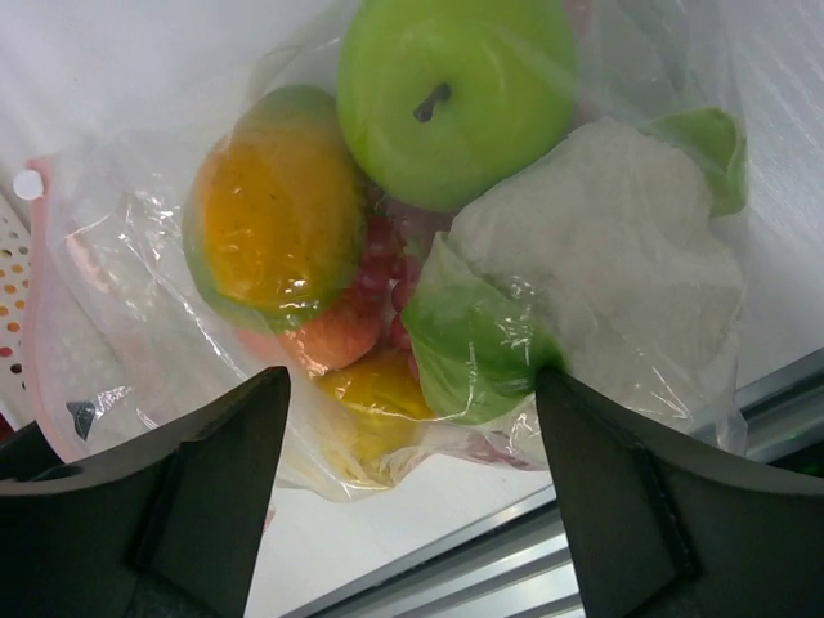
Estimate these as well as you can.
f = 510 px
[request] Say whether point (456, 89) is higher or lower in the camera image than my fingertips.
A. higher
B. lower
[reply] A
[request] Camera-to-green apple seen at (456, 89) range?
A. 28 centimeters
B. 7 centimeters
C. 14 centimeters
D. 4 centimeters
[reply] C
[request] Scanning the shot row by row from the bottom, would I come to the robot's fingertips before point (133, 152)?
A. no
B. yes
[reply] B
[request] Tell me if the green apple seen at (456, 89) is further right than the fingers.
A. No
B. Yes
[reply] B
